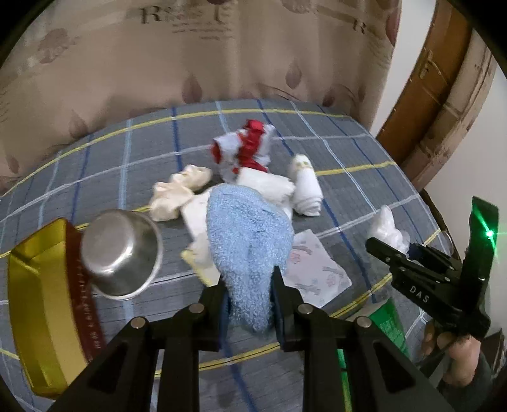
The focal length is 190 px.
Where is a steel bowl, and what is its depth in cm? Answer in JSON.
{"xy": [122, 249], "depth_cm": 17.8}
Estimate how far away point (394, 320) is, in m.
0.15
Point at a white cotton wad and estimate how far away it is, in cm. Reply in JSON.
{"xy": [307, 198], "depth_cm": 24.5}
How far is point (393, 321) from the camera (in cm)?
14.5
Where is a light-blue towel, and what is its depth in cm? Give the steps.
Position in the image: (250, 235)
Edge pixels: (210, 248), (285, 268)
Apparent size = sqrt((285 - 210)^2 + (268 - 248)^2) = 78 px
Physical size ≈ 5.0 cm
Distance = focal length * physical size / apparent size = 190 * 5.0 / 78 = 12.2 cm
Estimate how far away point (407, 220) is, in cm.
30.8
